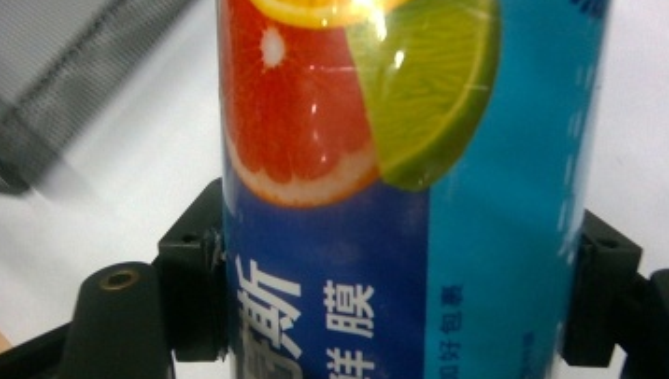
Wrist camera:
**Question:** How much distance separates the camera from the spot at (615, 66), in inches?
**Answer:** 9.9 in.

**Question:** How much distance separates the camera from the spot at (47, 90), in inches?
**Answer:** 8.4 in.

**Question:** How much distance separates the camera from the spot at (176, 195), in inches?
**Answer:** 10.0 in.

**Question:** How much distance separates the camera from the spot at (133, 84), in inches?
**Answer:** 10.5 in.

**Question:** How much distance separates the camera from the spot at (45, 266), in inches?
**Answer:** 9.8 in.

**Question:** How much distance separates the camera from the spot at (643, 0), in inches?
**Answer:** 10.2 in.

